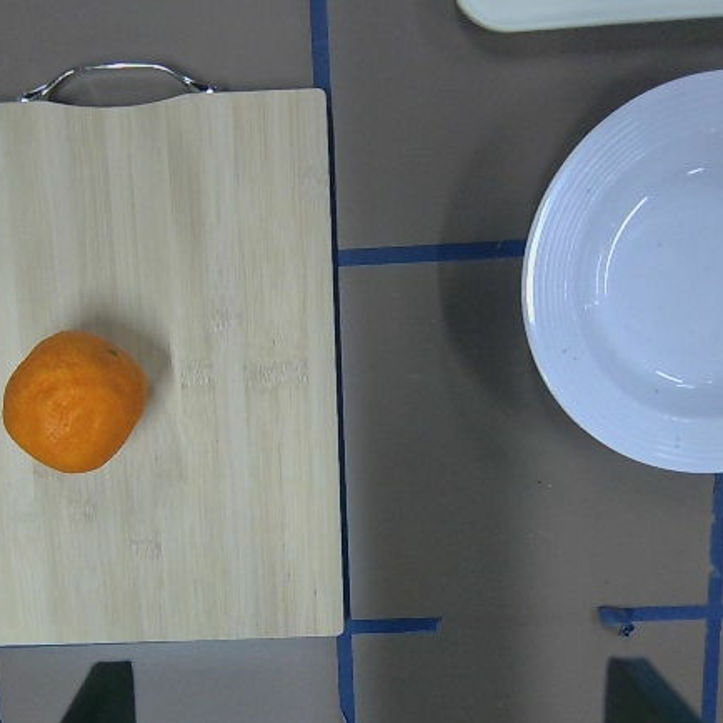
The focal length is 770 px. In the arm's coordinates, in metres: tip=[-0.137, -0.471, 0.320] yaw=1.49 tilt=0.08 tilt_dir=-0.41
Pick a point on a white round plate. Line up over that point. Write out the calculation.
White round plate: at (688, 267)
Going straight down, the gripper lands at: (335, 406)
Error right in the image: about 0.210 m
Error up in the image: about 0.082 m
Image right, in the arm's axes = (cos(yaw), sin(yaw)) = (cos(1.49), sin(1.49)) = (0.081, 0.997)
Image up, in the arm's axes = (-sin(yaw), cos(yaw)) = (-0.997, 0.081)
Move = error right * image right + error up * image up = 0.210 * (0.081, 0.997) + 0.082 * (-0.997, 0.081) = (-0.065, 0.216) m
New position = tip + move = (-0.137, -0.471) + (-0.065, 0.216) = (-0.202, -0.255) m
Distance to move = sqrt((-0.065)^2 + 0.216^2) = 0.226 m
Lined up already (within 0.02 m)? 0.226 >= 0.02, so no
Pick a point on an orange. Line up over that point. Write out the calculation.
Orange: at (75, 402)
Going straight down, the gripper lands at: (335, 406)
Error right in the image: about -0.139 m
Error up in the image: about 0.014 m
Image right, in the arm's axes = (cos(yaw), sin(yaw)) = (cos(1.49), sin(1.49)) = (0.081, 0.997)
Image up, in the arm's axes = (-sin(yaw), cos(yaw)) = (-0.997, 0.081)
Move = error right * image right + error up * image up = -0.139 * (0.081, 0.997) + 0.014 * (-0.997, 0.081) = (-0.025, -0.137) m
New position = tip + move = (-0.137, -0.471) + (-0.025, -0.137) = (-0.162, -0.608) m
Distance to move = sqrt((-0.025)^2 + (-0.137)^2) = 0.139 m
Lined up already (within 0.02 m)? 0.139 >= 0.02, so no
